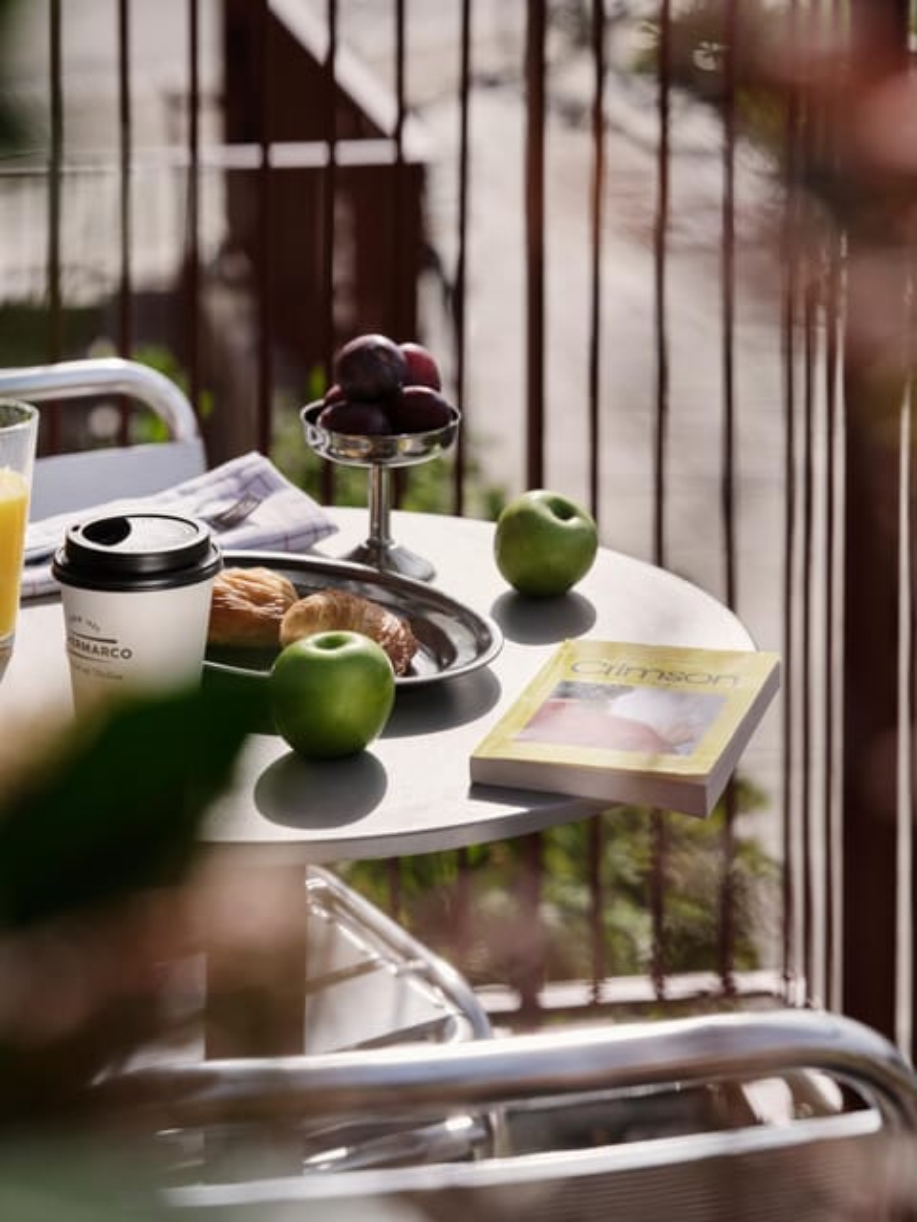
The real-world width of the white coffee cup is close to 0.08 m.
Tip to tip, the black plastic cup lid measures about 0.09 m.
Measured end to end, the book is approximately 0.17 m.
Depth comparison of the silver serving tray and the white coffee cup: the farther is the silver serving tray.
